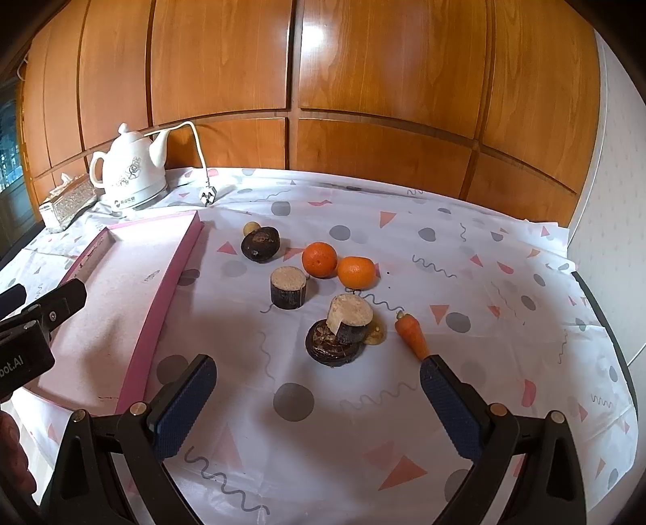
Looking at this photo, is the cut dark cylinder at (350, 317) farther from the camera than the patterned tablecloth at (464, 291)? no
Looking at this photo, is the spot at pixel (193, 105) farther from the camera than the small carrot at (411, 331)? yes
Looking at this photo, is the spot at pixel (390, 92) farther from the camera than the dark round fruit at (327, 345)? yes
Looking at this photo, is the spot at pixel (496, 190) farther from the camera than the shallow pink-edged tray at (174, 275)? yes
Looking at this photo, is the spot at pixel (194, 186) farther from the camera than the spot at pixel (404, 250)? yes
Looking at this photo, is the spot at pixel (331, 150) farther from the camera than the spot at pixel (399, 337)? yes
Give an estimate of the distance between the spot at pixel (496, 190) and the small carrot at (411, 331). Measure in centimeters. 46.3 cm
